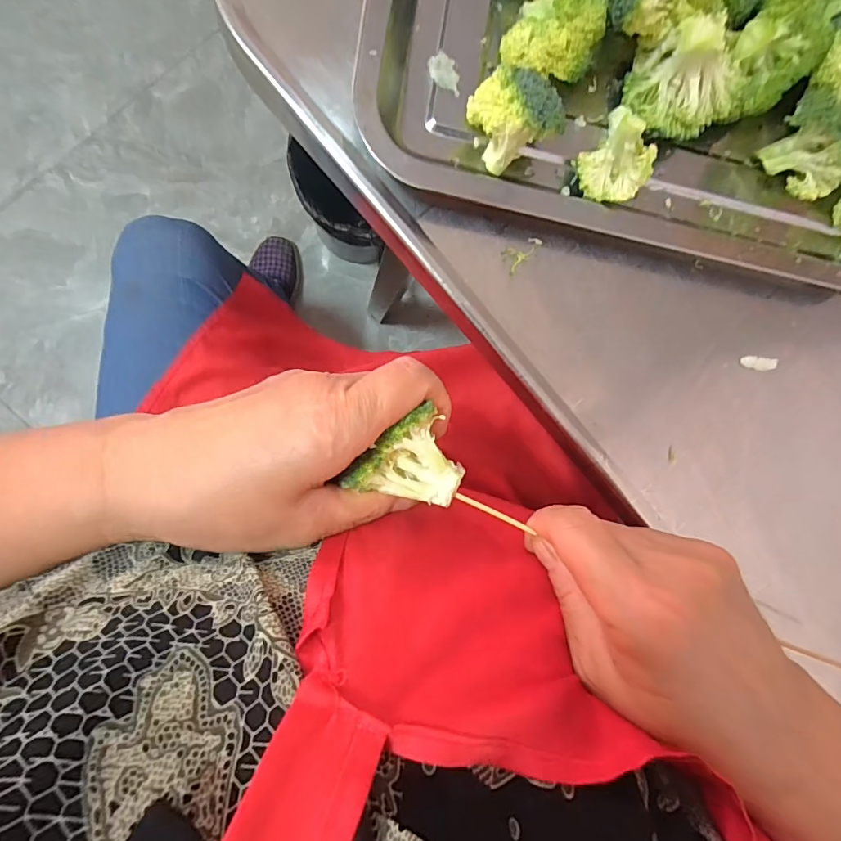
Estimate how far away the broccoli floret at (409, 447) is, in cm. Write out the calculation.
Edges: (339, 477), (464, 476)
Real span: about 5.2 cm
Span in the image = sqrt((464 - 339)^2 + (477 - 476)^2) = 125 px
Focal length: about 480 px
Distance from the camera = focal length * real span / span in the image = 480 * 5.2 / 125 = 20.0 cm
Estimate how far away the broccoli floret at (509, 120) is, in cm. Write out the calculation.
Edges: (482, 157), (561, 100)
Real span: about 4.5 cm
Span in the image = sqrt((561 - 482)^2 + (157 - 100)^2) = 97 px
Distance from the camera = focal length * real span / span in the image = 480 * 4.5 / 97 = 22.3 cm
